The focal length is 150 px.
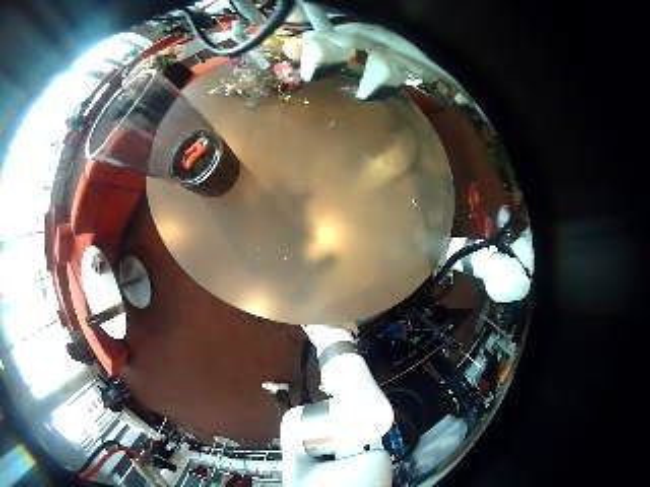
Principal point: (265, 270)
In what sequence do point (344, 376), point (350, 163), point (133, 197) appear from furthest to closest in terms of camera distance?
1. point (133, 197)
2. point (350, 163)
3. point (344, 376)

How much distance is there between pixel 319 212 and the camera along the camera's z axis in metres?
0.280

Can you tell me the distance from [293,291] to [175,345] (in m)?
1.880

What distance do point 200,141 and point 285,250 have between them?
0.860ft

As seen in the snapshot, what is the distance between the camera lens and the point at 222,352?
1.444 metres

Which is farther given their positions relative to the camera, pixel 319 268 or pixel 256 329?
pixel 256 329

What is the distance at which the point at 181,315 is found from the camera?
56.85 inches

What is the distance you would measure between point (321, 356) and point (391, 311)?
0.934 ft

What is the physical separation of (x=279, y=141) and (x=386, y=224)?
0.949ft

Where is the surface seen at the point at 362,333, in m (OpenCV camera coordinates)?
(0.308, 0.199, 0.402)

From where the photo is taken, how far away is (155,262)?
1.385 metres

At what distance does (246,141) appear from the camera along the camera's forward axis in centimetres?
26.9

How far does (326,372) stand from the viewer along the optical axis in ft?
0.764

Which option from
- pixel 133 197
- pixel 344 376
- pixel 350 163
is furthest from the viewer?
pixel 133 197

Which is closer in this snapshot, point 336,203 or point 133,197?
point 336,203

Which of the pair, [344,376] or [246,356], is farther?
[246,356]

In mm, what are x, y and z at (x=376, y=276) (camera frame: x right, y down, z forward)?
(247, 15, 286)

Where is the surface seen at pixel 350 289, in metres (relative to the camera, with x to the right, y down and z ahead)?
(0.187, 0.041, 0.301)

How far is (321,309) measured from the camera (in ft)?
1.052

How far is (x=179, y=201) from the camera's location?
12.56 inches

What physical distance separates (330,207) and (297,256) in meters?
0.119

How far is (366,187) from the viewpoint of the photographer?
25.2 cm
